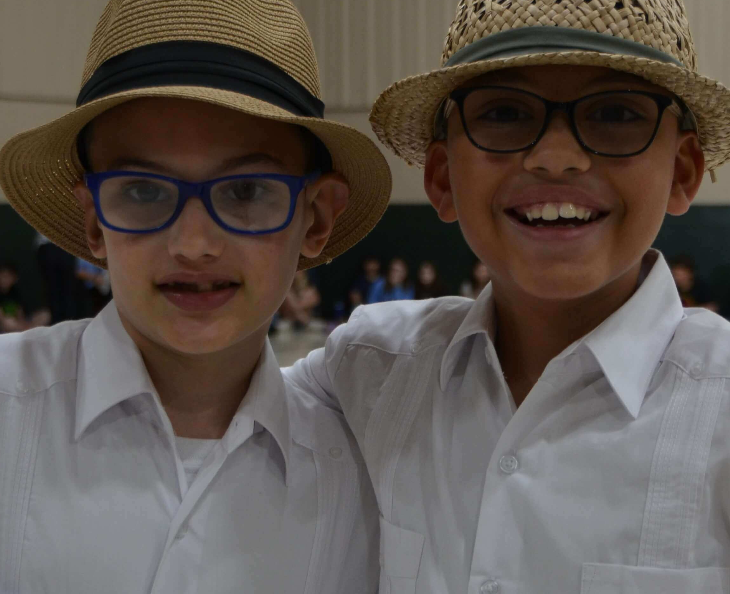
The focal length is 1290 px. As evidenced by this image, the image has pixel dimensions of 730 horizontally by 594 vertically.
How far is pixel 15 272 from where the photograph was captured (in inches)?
596

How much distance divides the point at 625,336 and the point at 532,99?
351 millimetres

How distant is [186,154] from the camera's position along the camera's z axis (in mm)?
1870

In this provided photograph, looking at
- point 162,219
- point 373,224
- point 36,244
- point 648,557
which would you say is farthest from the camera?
point 36,244

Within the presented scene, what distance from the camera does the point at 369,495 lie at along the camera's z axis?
1945 millimetres

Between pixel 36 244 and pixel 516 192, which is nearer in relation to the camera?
pixel 516 192

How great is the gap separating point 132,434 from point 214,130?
1.49 feet

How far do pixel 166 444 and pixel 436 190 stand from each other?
0.58 meters

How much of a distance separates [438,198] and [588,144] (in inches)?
13.6

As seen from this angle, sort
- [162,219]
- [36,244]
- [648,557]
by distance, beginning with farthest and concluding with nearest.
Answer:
[36,244] > [162,219] > [648,557]

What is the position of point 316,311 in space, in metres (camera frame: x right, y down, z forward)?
(-0.69, 0.21, 18.45)

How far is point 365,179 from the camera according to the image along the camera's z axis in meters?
2.14

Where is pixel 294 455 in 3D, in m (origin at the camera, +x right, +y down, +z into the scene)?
(-0.10, 0.24, 1.93)

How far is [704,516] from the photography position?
1568 mm

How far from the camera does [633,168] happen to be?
1769 millimetres

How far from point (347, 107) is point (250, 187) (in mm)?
17085

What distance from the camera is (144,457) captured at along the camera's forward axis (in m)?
1.86

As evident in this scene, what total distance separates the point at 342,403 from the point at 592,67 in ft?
2.10

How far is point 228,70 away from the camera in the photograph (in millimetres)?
1872

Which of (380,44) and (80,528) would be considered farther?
(380,44)

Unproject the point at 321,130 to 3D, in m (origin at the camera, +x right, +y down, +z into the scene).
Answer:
(-0.06, -0.25, 1.94)

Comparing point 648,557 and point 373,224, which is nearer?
point 648,557

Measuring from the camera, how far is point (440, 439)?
179 centimetres
